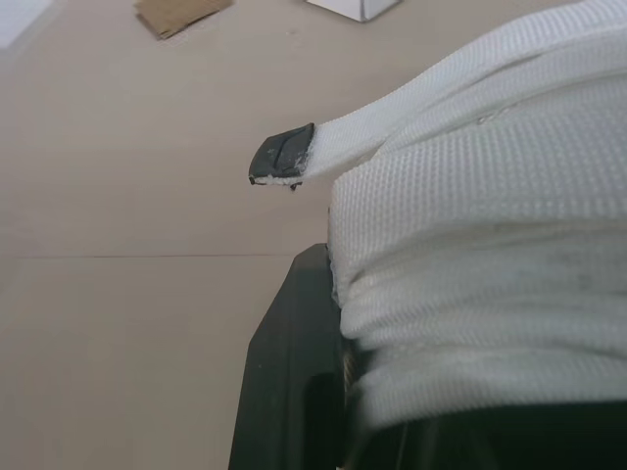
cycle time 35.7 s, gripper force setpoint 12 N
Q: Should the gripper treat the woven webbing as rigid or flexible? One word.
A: Flexible
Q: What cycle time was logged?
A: 35.7 s
Q: Estimate how far from the lens the white strap at (469,235) is. Round it.
A: 6 centimetres.
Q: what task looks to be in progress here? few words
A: Handling a folded white strap
Q: Check: the point at (386,375) nearer than 10 centimetres to camera?
A: Yes.
Q: i need the depth for the point at (496,73)
Round it.
A: 7 centimetres.
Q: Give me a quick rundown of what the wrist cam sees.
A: White woven webbing is bunched up in layers on the right, with one end sticking out to the left and finished with a dark tip. A dark gripper-like part sits below it, over a plain beige surface with a thin seam line. At the top edge there's a bit of brown cardboard-like material and part of a white box-like object.
